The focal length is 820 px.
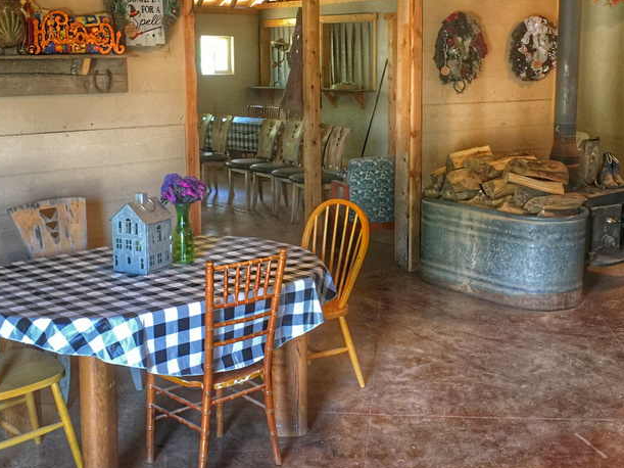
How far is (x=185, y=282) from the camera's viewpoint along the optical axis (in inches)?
133

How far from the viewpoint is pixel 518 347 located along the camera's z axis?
15.9 ft

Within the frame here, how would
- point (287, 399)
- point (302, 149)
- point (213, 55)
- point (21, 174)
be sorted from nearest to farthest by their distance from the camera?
point (287, 399), point (21, 174), point (302, 149), point (213, 55)

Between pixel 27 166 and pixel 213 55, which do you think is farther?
pixel 213 55

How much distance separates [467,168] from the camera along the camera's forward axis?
602 cm

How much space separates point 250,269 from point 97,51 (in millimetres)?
2059

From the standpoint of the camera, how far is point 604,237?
19.5 feet

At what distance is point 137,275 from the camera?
3.49 meters

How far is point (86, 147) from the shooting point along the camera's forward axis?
4.73 metres

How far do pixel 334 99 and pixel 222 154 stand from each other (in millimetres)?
1732

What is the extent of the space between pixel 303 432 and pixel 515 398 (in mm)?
1127

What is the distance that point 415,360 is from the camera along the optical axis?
184 inches

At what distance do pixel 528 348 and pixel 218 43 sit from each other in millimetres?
8025

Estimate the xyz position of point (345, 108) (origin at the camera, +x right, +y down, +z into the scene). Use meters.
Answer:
(0.42, -1.56, 10.14)

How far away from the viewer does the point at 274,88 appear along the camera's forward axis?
1154 cm

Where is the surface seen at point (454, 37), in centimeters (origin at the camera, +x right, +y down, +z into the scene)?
(112, -155, 638)

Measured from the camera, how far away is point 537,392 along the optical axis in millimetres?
4228

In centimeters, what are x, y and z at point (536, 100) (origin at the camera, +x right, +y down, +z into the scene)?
(199, -118, 721)

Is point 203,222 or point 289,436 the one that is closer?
point 289,436

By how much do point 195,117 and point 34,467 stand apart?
7.96 ft

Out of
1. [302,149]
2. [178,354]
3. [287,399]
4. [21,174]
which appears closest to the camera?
[178,354]

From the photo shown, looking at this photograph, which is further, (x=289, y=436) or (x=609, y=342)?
(x=609, y=342)

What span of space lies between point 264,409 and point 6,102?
218 cm
